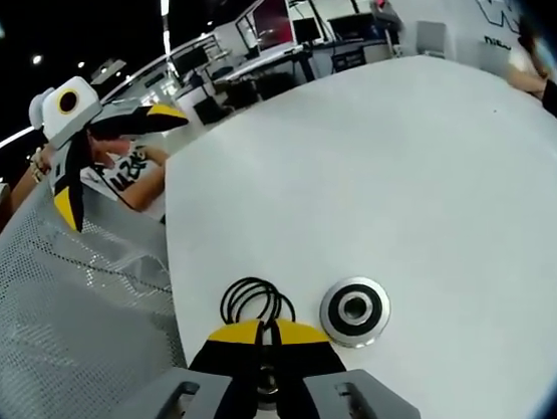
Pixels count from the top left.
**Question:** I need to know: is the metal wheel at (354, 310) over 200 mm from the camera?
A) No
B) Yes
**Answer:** A

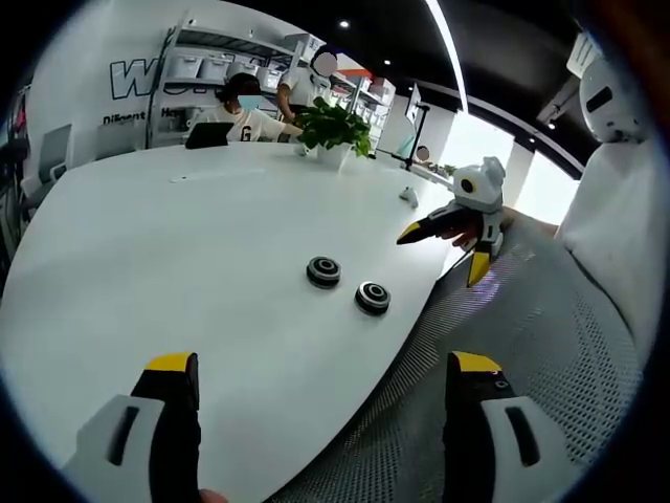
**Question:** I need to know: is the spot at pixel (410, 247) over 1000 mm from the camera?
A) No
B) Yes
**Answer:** A

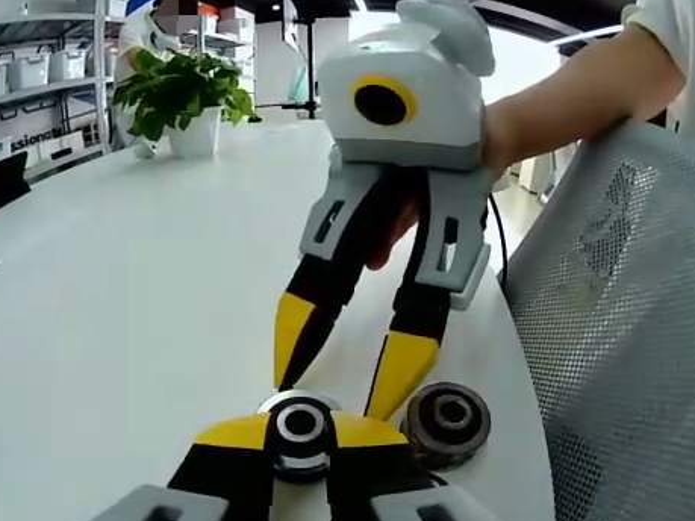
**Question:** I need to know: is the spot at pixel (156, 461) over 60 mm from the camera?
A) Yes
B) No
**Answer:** A

